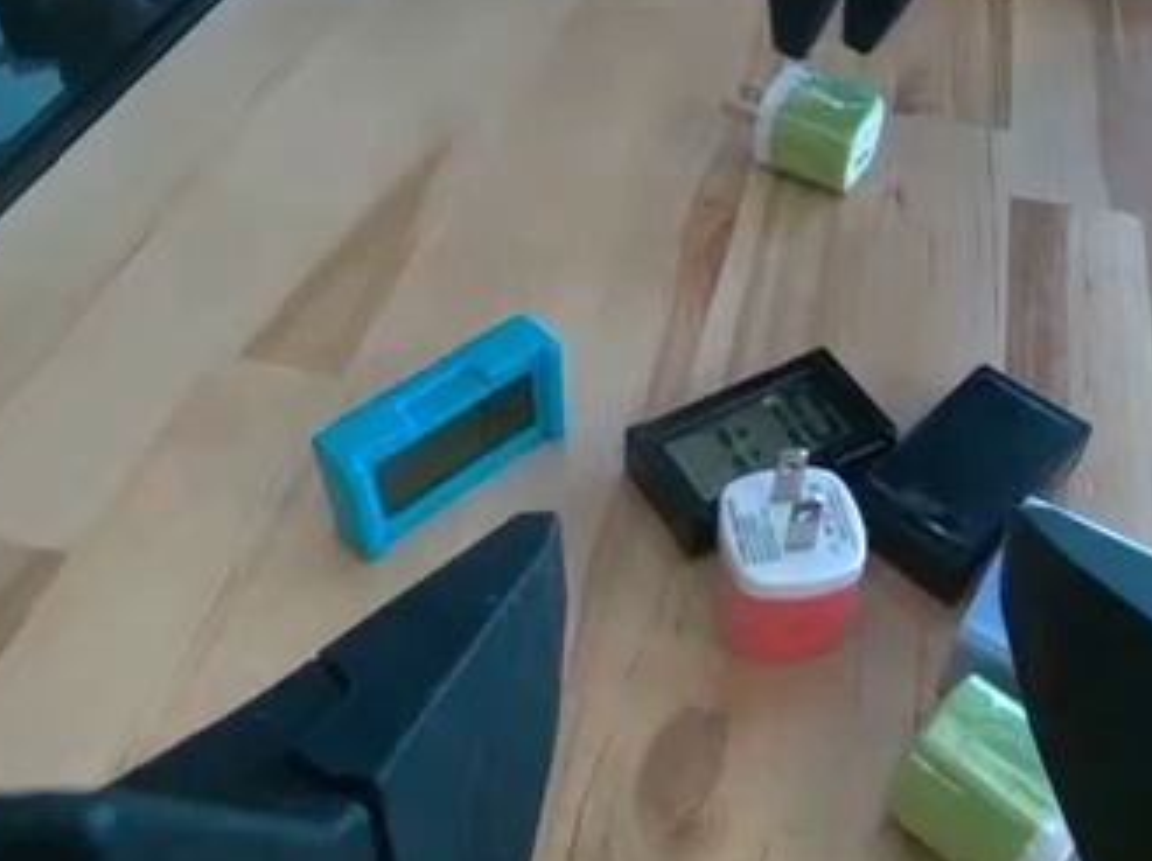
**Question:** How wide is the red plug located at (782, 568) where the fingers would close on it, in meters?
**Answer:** 0.031 m

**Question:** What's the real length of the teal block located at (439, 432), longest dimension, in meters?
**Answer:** 0.065 m

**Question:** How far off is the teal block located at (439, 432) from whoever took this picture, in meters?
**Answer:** 0.271 m

